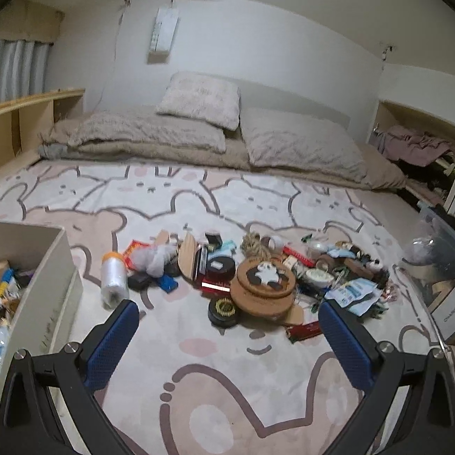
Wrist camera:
Planning a pinch grasp on the black round tin: how wide is it?
Answer: 0.046 m.
The white box vs the bear lid, which is nearer the lens?
Answer: The white box.
What's the camera depth reading for the red packet?
Answer: 0.290 m.
